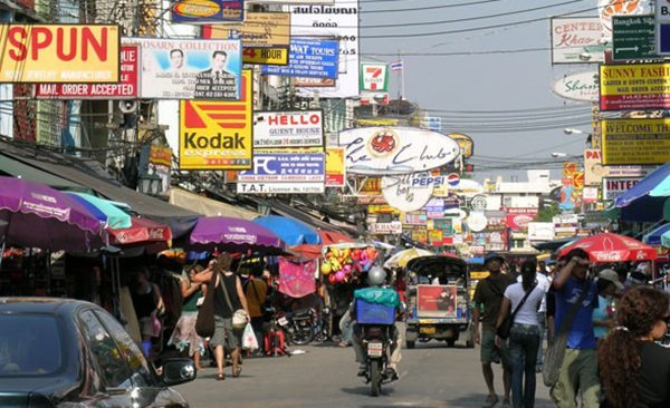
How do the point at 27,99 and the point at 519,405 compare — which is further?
the point at 27,99

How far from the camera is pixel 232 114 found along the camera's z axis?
27.0 meters

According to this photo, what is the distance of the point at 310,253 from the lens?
2831 cm

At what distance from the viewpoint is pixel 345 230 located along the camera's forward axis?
159ft

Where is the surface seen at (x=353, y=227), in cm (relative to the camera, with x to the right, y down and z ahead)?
(76, 99, 5478)

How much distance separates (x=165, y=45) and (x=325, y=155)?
13.7m

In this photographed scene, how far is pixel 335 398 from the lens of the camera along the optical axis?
16.9 m

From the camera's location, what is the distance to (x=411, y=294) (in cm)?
3088

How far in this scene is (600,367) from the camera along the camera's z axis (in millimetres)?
7008

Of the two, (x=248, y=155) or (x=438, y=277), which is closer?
(x=248, y=155)

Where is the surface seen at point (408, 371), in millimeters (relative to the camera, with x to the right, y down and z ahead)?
(1193, 2740, 21562)

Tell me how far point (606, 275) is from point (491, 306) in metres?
2.56

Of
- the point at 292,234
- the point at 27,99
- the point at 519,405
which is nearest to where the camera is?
the point at 519,405

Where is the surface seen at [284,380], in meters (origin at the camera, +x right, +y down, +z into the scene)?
(-0.75, 2.61, 19.52)

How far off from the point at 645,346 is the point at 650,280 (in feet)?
71.5

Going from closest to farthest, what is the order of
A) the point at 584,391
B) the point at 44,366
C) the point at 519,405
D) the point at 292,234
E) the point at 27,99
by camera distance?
1. the point at 44,366
2. the point at 584,391
3. the point at 519,405
4. the point at 27,99
5. the point at 292,234

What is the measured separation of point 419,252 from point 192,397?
27.1 metres

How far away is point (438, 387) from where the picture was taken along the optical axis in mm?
18266

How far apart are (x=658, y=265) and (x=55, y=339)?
2956cm

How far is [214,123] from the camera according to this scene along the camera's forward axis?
27.2m

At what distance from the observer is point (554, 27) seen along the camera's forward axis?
35.2 meters

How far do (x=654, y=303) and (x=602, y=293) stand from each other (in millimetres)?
6511
